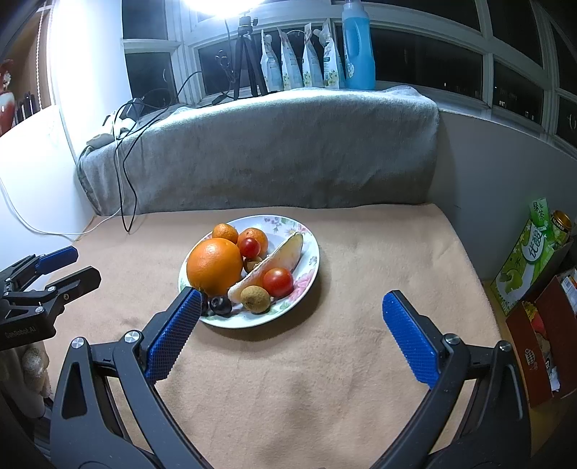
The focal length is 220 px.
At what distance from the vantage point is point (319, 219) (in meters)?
0.352

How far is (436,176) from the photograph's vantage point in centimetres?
30.2

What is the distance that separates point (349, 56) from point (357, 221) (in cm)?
47.8

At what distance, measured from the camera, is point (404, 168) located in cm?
30.0

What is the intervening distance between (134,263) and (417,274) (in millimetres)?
438

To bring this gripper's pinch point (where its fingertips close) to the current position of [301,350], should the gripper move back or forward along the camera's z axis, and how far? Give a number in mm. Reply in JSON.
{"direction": "forward", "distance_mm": 59}

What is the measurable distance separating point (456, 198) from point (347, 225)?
0.233m

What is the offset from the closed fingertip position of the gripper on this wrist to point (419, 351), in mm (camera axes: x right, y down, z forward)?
(50, 12, -62)

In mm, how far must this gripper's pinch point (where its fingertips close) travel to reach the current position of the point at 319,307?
112

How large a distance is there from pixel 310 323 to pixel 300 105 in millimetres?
278

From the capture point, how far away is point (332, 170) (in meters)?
0.335

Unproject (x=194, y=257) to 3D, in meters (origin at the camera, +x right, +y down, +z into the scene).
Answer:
(-0.107, 0.032, 0.231)

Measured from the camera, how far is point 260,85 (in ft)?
1.251

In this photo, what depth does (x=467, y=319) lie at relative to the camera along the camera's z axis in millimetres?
170

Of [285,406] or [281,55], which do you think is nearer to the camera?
[285,406]

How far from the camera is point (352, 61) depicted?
0.456 metres

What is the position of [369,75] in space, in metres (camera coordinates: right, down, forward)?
(0.207, -0.398, 0.455)

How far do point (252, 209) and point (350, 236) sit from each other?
0.609ft

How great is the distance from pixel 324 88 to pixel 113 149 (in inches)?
23.65

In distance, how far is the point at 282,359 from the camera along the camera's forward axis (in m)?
0.183

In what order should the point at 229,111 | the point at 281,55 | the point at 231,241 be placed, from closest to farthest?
the point at 231,241
the point at 229,111
the point at 281,55

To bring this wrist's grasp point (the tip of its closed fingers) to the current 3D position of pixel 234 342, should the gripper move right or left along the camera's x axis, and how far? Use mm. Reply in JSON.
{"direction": "left", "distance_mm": 58}

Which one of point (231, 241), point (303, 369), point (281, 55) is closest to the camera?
point (303, 369)

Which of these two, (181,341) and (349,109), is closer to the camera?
(181,341)

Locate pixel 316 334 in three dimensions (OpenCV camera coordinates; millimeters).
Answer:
(25, 104, 201)

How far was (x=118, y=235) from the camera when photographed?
0.394 meters

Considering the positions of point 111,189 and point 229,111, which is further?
point 111,189
